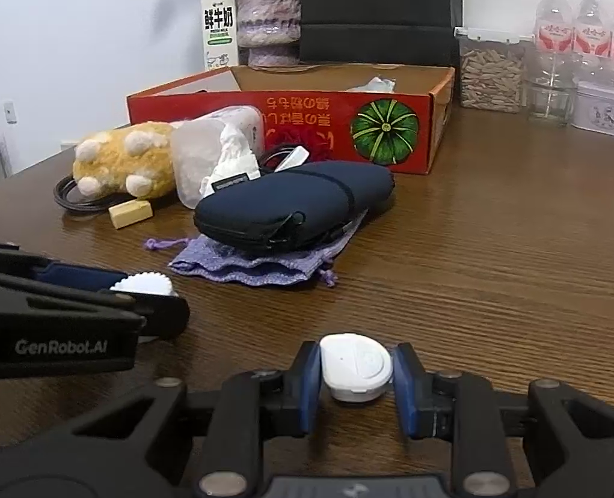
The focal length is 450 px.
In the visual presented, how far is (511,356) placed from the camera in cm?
18.0

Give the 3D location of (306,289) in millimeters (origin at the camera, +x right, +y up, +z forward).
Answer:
(0, -22, 237)

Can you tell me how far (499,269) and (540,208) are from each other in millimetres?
106

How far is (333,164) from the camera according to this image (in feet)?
0.997

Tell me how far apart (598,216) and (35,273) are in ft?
1.214

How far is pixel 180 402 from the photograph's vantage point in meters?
0.087

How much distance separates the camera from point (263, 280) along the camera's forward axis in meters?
0.236

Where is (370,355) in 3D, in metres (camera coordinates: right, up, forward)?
(0.021, -0.037, 0.149)

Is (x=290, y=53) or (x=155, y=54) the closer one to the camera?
(x=290, y=53)

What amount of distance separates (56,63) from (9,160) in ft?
2.098

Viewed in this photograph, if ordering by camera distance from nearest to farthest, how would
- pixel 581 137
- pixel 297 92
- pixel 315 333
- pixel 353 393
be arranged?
pixel 353 393 → pixel 315 333 → pixel 297 92 → pixel 581 137

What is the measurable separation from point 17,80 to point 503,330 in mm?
1776

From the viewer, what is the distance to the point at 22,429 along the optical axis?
0.520ft

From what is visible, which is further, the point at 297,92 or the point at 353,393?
the point at 297,92

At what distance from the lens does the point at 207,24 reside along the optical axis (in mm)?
777

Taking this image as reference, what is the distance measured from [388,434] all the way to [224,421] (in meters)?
0.096

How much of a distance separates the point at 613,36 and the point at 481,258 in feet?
1.832

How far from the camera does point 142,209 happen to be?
0.327m

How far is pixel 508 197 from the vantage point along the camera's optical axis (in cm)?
32.8

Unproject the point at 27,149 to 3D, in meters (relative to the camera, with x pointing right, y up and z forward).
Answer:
(-1.099, 0.380, 1.471)

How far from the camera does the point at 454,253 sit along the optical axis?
0.259 meters

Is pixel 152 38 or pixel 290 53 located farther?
pixel 152 38

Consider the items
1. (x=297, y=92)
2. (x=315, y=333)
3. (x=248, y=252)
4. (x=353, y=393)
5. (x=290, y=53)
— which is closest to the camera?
(x=353, y=393)
